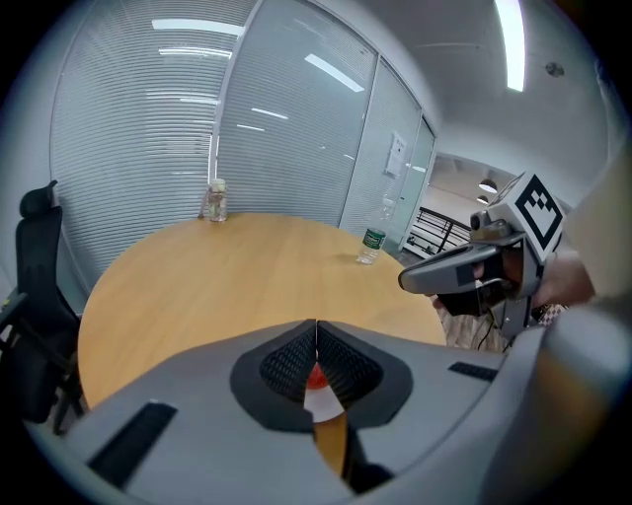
Operator: What is the true 3D distance from the surface at (299, 227) to the surface at (197, 326)?
Robot: 57.1 cm
Operator: What's the camera's distance to the surface at (398, 248)?
Robot: 291.9 cm
Operator: At what distance from the camera does the surface at (342, 235) appear?
Robot: 71.6 cm
